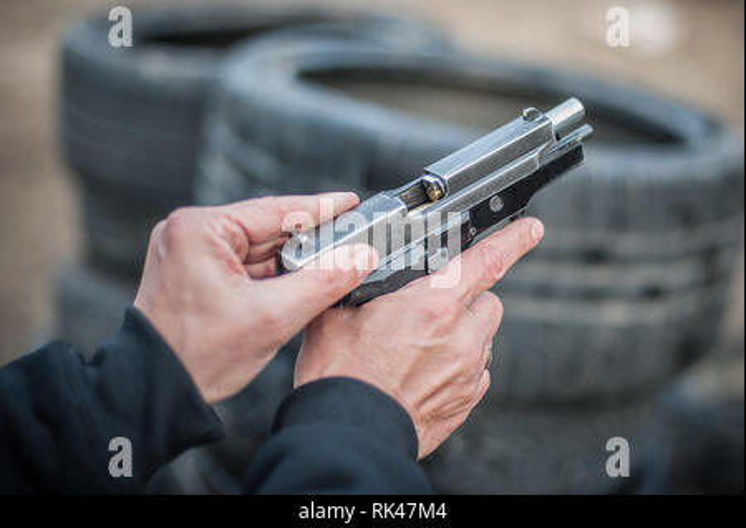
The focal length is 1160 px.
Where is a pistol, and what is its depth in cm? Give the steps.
Pixel: (450, 201)
Edge pixels: (280, 270), (589, 128)
Size in pixels = √((589 − 280)² + (270 − 128)²) = 340 px
True size ≈ 19.5 cm
Distance = focal length × true size ÷ size in pixels = 1160 × 19.5 ÷ 340 = 66.5 cm
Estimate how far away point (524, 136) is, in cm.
67.4
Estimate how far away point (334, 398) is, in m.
0.596
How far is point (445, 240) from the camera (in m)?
0.674
